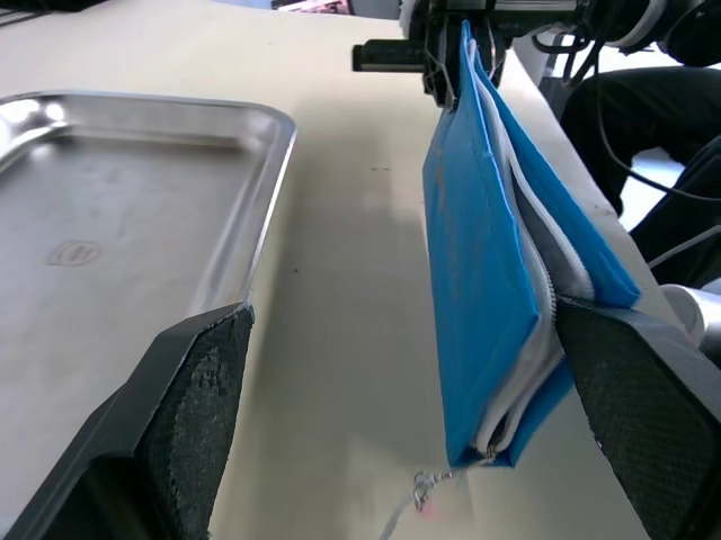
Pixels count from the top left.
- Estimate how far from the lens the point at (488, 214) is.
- That's 4.5 inches.
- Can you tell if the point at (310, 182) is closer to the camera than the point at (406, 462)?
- no
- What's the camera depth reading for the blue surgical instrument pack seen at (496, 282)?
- 4.0 inches.
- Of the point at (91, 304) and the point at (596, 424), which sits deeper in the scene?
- It's the point at (91, 304).
